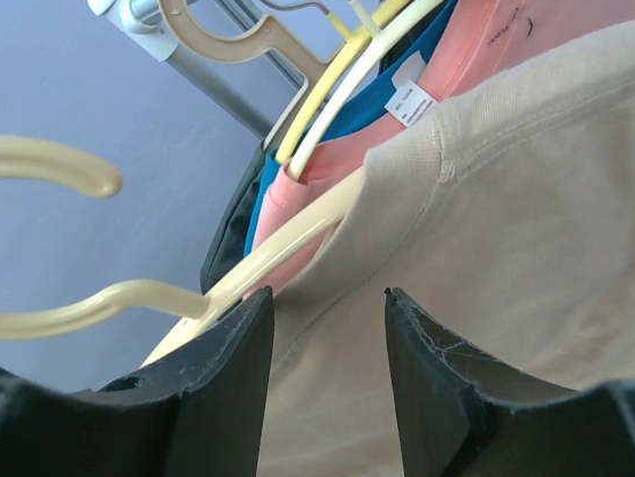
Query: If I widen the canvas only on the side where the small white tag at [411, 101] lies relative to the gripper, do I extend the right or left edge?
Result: Right
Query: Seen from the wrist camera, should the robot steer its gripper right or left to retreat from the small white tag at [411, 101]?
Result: Left
